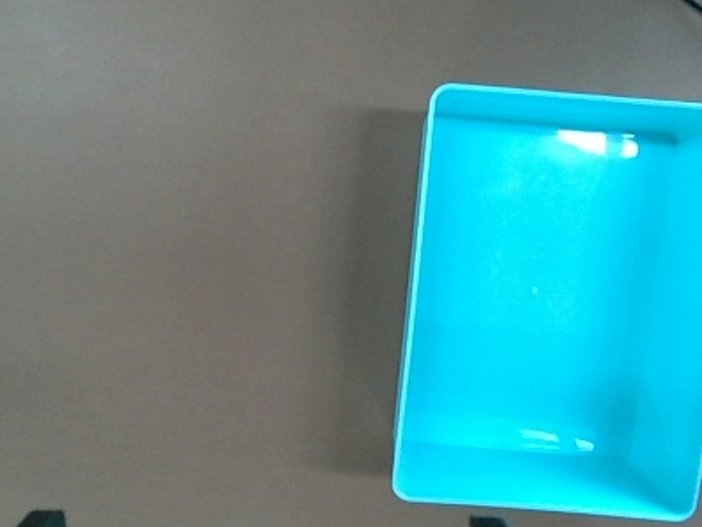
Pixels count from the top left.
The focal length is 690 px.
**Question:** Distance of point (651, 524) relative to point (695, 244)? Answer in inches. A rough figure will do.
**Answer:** Best guess: 11 inches.

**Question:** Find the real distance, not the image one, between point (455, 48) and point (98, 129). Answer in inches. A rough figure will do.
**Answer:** They're about 13 inches apart.

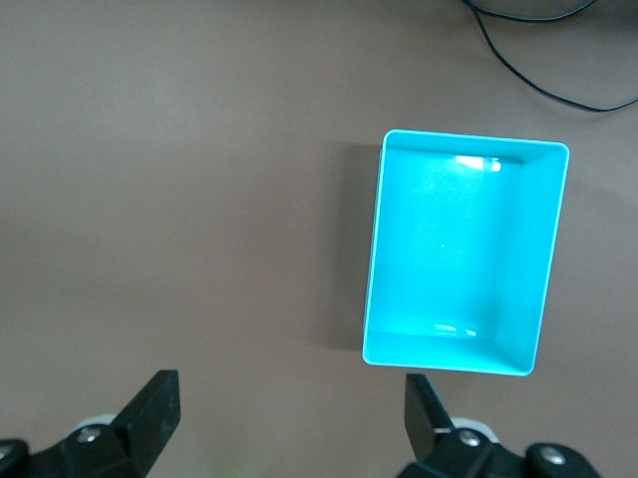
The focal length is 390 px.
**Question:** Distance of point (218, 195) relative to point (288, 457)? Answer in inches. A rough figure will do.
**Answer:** Best guess: 18 inches.

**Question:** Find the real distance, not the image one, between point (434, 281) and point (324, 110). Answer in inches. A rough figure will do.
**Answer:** They're about 13 inches apart.

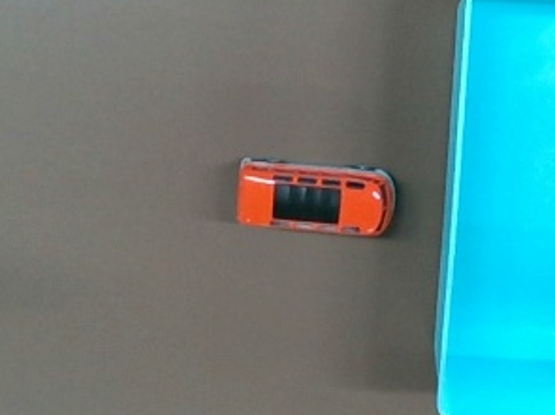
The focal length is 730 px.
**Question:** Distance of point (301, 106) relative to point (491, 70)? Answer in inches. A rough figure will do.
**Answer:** Best guess: 6 inches.

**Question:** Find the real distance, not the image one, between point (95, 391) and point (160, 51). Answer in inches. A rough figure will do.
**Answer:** They're about 12 inches apart.

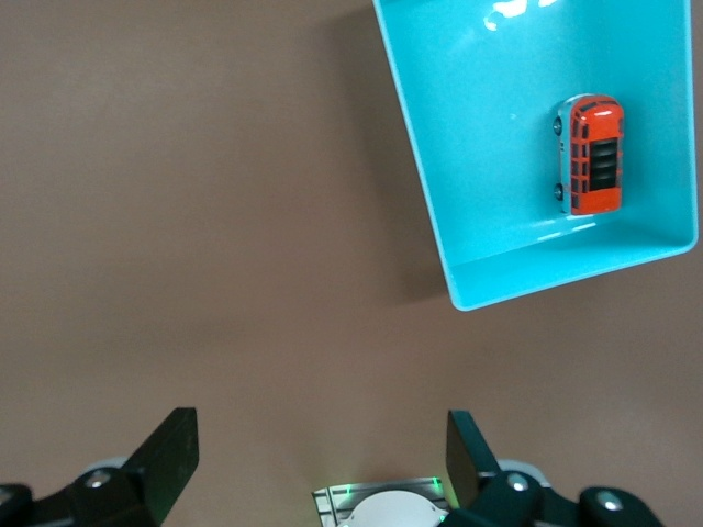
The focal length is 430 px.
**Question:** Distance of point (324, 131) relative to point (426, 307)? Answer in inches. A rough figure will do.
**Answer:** Best guess: 10 inches.

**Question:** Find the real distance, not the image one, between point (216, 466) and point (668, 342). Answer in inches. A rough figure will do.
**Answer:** They're about 26 inches apart.

